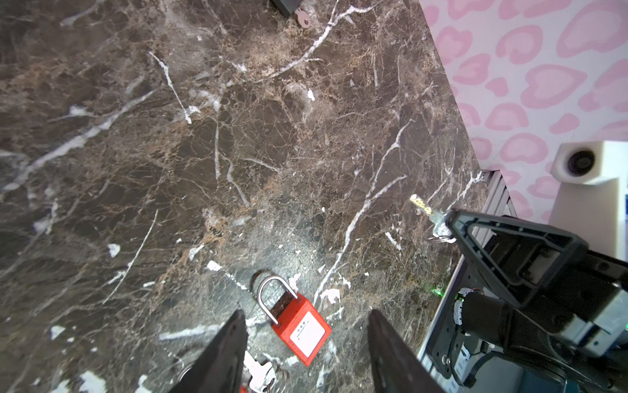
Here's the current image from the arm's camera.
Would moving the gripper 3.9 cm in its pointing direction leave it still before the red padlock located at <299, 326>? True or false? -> True.
